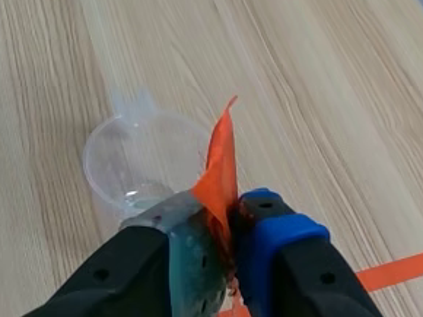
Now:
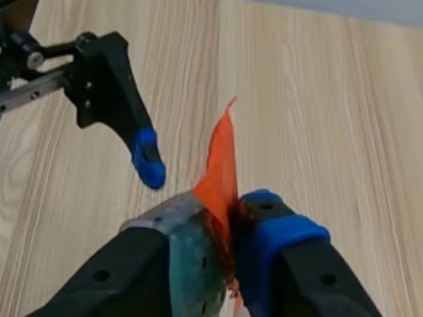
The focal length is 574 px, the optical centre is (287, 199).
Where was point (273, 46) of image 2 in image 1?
out of view
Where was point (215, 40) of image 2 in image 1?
out of view
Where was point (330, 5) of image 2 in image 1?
out of view
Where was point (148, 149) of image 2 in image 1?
out of view
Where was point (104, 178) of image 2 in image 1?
out of view
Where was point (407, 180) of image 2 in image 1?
out of view
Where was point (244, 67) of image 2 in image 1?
out of view
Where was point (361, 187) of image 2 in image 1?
out of view
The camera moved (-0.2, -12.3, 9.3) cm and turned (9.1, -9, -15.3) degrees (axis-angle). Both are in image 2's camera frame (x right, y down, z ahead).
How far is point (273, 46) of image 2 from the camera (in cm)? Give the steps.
In image 1: out of view, so can't triangulate
Depth by eye ~ 68.6 cm
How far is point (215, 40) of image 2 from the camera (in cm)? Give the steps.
In image 1: out of view, so can't triangulate
Depth by eye ~ 66.7 cm
